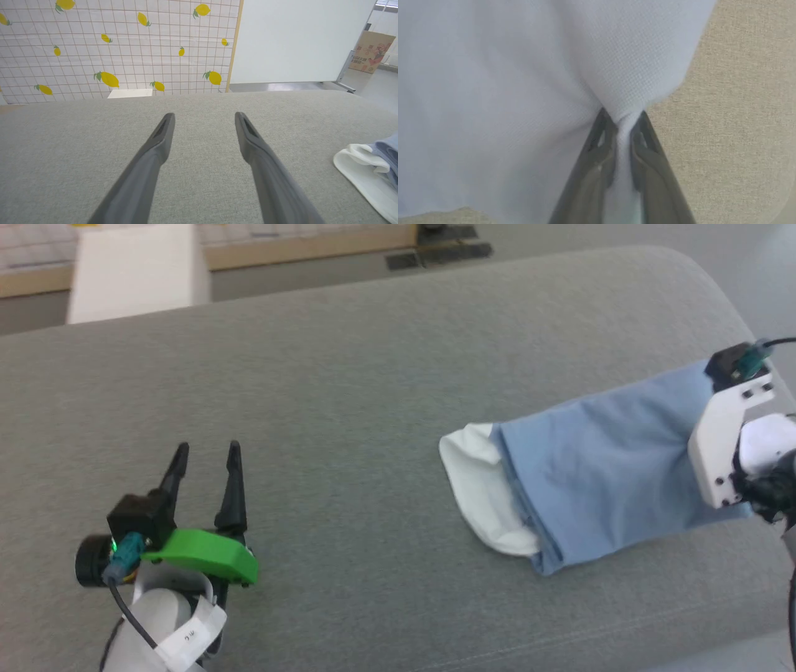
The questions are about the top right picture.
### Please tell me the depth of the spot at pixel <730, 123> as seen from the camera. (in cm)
21.7

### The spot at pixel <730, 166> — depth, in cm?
22.1

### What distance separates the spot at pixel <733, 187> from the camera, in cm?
22.4

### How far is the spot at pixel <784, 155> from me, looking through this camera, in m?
0.229

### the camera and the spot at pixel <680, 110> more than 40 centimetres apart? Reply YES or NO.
NO

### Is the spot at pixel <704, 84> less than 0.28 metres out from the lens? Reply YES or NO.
YES

